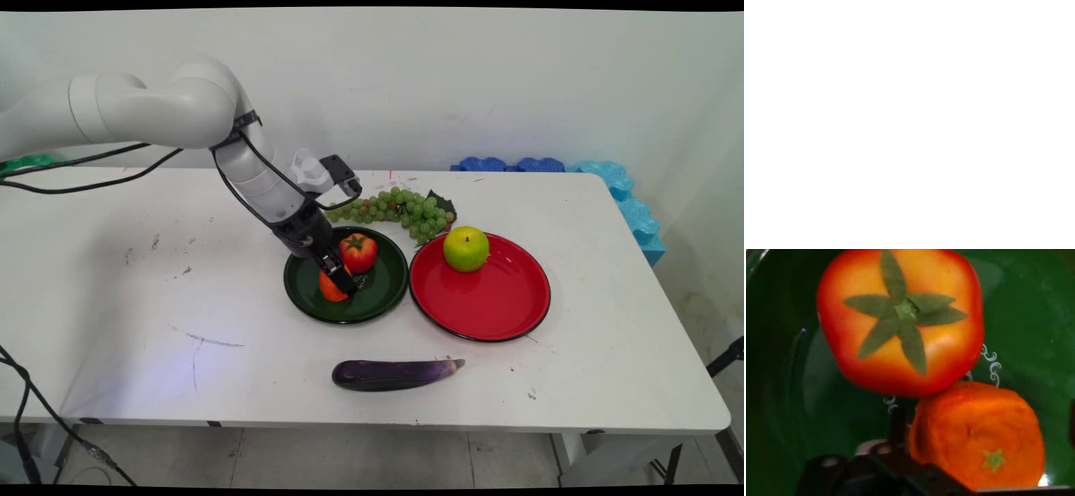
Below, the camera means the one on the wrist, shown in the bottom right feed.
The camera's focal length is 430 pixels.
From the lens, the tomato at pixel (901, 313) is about 16.7 cm away.
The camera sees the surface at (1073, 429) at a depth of 17.7 cm.
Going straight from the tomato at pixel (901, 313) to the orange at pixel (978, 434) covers 5.9 cm.
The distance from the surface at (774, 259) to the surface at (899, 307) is 6.6 cm.
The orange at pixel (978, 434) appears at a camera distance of 17.8 cm.
